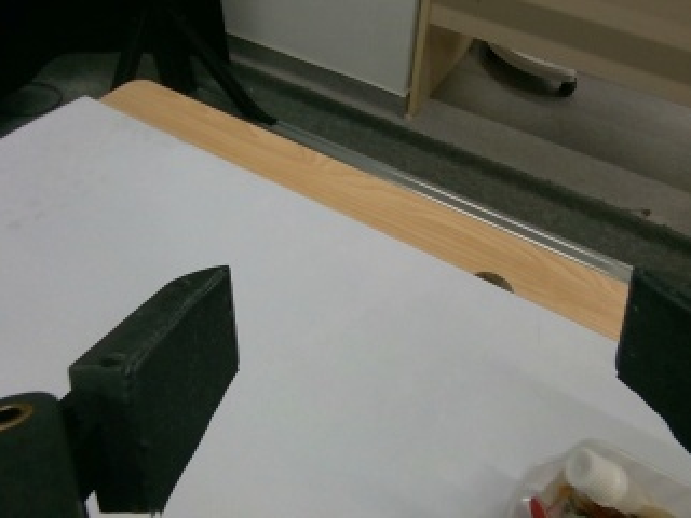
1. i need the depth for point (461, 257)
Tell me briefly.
It's roughly 48 centimeters from the lens.
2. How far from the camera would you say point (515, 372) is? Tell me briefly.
The depth is 38 centimeters.
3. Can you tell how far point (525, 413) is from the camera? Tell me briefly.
Close to 36 centimeters.
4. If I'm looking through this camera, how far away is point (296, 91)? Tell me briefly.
Roughly 169 centimeters from the viewpoint.
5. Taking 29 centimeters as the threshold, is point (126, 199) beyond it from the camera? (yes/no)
Yes
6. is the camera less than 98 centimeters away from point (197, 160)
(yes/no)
Yes
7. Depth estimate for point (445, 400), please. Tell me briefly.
It's 36 centimeters away.
